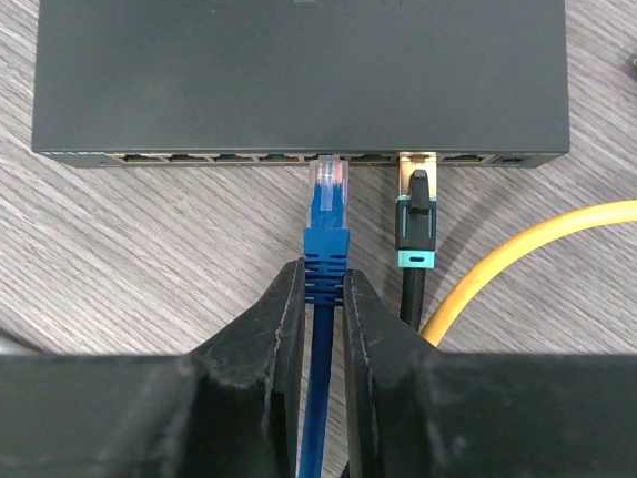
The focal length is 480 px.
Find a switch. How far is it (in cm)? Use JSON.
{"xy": [305, 57], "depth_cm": 14.2}
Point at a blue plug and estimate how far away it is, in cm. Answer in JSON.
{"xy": [327, 206], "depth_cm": 13.9}
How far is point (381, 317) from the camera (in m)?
0.100
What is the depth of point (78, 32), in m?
0.143
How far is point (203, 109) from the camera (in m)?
0.141
